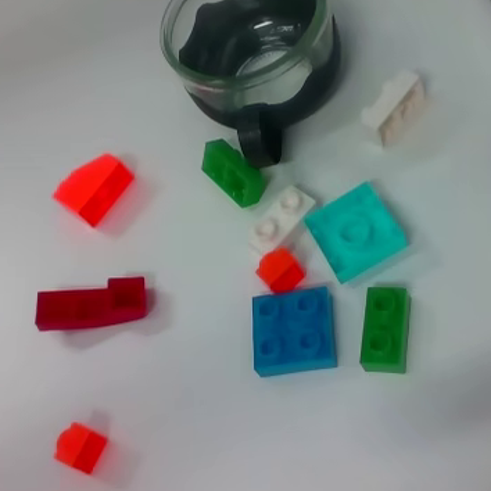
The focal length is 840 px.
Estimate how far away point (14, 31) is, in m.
0.476
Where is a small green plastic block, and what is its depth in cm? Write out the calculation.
Pixel: (386, 325)
Opposite edges: (382, 370), (389, 287)
Apparent span = sqrt((389 - 382)^2 + (370 - 287)^2) = 83 px
Real span ≈ 3.2 cm
Depth = focal length * real span / apparent span = 840 * 3.2 / 83 = 32.4 cm
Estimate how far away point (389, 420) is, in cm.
31.0
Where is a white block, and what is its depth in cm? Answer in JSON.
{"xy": [398, 107], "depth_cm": 36.0}
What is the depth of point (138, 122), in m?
0.416
